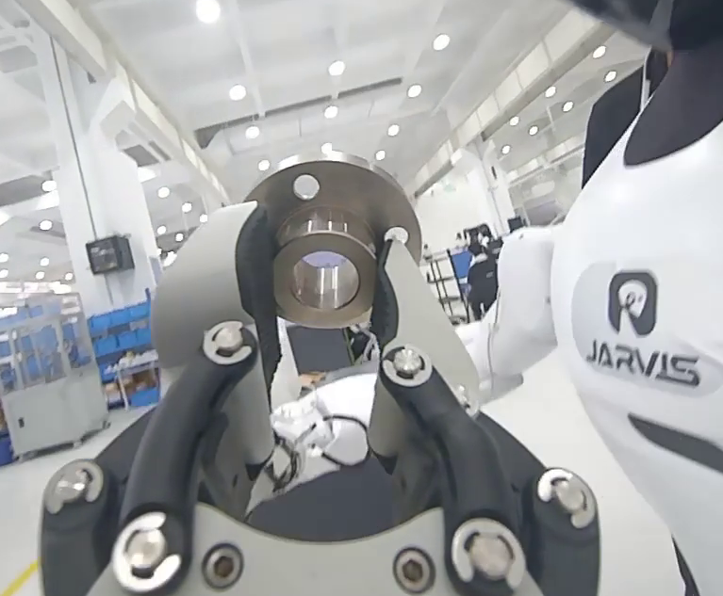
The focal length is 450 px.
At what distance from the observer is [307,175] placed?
0.410 ft

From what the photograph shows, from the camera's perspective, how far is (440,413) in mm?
82

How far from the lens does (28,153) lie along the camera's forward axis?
6.025 metres

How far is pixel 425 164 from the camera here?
30.480 feet

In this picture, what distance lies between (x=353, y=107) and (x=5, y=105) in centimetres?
589.8

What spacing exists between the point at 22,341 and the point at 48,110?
3.133m

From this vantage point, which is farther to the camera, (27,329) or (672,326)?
(27,329)

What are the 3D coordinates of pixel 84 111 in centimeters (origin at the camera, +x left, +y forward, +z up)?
(383.1, 562.4, 256.9)

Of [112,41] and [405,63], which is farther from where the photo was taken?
[405,63]

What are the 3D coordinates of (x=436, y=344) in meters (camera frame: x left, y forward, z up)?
(-0.016, 0.098, -0.010)

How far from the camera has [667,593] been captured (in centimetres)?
152.4

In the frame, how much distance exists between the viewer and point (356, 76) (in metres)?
7.878

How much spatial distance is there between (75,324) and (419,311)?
7.271 metres

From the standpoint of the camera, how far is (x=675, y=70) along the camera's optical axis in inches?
10.56

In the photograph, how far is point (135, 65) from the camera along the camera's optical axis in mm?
6097

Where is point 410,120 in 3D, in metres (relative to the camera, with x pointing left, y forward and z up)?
(-1.026, 9.123, 3.667)

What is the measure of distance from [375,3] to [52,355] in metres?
6.850

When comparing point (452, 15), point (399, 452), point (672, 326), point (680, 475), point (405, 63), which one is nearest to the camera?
point (399, 452)

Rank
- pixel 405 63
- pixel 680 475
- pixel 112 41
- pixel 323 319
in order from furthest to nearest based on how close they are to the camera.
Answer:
pixel 405 63 > pixel 112 41 > pixel 680 475 > pixel 323 319

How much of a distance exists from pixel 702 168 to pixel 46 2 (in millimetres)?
6241

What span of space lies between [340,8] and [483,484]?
294.50 inches

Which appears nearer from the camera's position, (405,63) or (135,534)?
(135,534)

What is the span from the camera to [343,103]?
8540 mm
